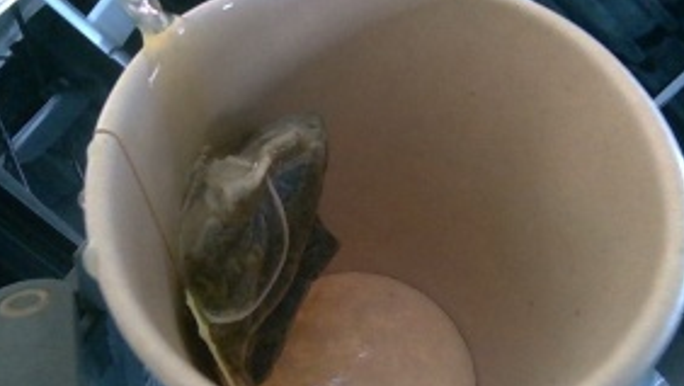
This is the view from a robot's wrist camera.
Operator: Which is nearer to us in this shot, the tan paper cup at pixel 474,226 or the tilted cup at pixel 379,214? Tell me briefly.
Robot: The tan paper cup, I think.
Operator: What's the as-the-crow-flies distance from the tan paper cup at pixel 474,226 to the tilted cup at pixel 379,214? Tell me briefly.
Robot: Straight line: 1.2 inches.
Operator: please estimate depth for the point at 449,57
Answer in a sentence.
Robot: I'd estimate 4.1 inches.
